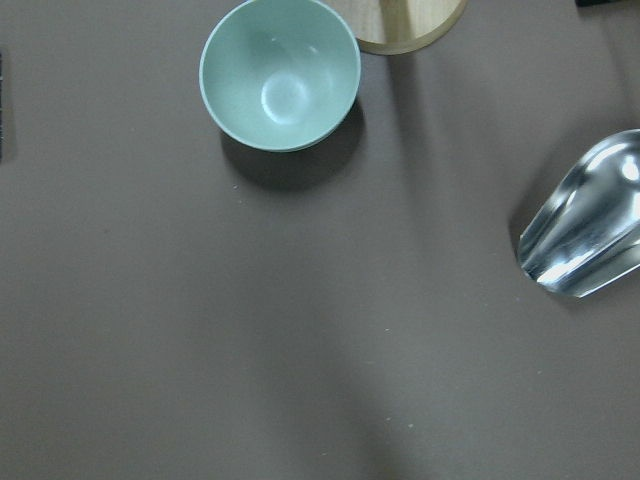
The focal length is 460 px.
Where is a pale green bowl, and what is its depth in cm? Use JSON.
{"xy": [281, 59], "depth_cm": 42.8}
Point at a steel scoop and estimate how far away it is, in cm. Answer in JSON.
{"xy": [578, 244], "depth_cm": 38.1}
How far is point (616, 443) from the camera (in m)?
0.379
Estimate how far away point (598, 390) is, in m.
0.385
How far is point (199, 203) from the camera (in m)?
0.434
